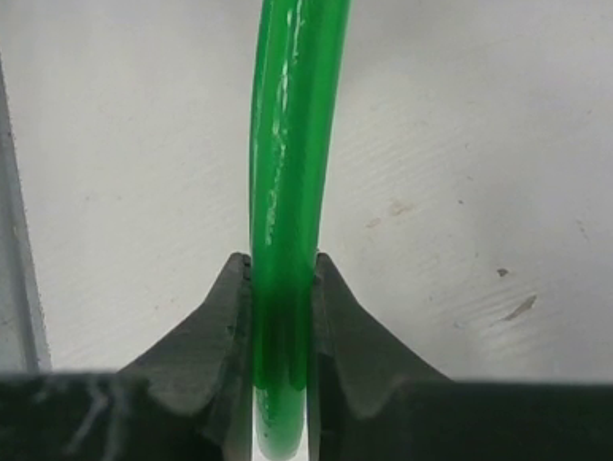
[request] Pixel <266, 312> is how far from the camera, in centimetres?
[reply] about 11.7 centimetres
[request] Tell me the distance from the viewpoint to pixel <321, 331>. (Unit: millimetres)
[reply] about 97 millimetres
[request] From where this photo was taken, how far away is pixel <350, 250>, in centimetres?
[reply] about 28.8 centimetres
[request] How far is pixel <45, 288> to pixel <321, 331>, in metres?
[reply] about 0.286 metres
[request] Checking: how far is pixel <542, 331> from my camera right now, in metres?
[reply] about 0.254 metres
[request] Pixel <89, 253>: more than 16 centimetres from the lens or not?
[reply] yes
